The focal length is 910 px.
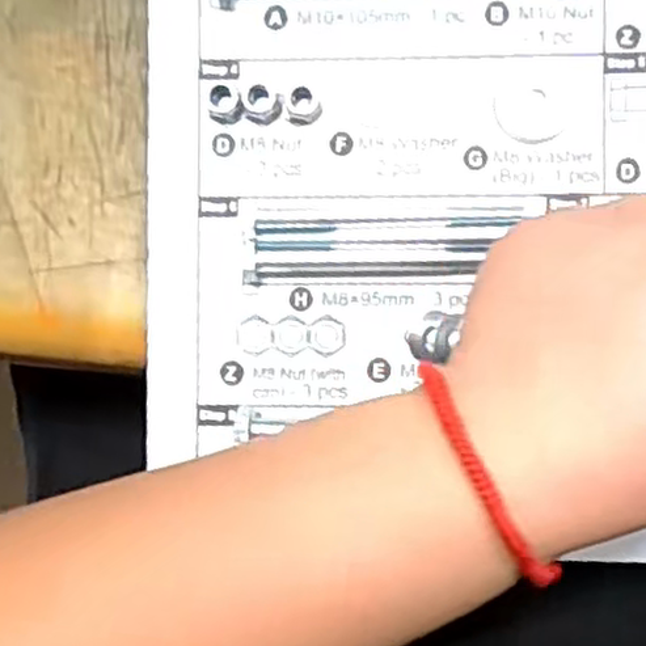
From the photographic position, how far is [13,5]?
36.4 cm

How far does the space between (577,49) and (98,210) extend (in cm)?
18.5

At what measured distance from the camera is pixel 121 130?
0.353 meters

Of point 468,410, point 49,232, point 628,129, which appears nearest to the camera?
point 468,410

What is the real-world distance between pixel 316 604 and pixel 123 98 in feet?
0.694

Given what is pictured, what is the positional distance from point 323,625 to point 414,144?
0.577 ft

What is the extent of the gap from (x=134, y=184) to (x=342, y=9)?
10.0cm

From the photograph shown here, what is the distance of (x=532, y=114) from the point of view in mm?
322

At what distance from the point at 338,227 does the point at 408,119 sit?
46 mm

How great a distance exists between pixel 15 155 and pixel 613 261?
23.6 centimetres

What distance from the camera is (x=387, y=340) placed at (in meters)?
0.327

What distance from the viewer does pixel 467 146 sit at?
1.067ft

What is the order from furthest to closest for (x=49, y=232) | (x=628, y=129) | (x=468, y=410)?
(x=49, y=232) > (x=628, y=129) > (x=468, y=410)

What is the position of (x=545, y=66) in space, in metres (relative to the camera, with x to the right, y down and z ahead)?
(0.080, -0.092, 0.322)

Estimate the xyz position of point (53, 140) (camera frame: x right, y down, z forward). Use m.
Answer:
(-0.100, -0.068, 0.356)

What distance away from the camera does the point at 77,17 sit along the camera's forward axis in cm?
35.8

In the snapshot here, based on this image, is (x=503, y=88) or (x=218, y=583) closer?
(x=218, y=583)

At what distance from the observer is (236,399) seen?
1.094ft

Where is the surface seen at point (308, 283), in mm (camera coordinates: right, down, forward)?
(-5, -14, 331)

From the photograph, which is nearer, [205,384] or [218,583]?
[218,583]

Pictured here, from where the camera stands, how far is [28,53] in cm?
36.2

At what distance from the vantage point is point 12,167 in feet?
1.179

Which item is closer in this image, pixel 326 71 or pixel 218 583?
pixel 218 583
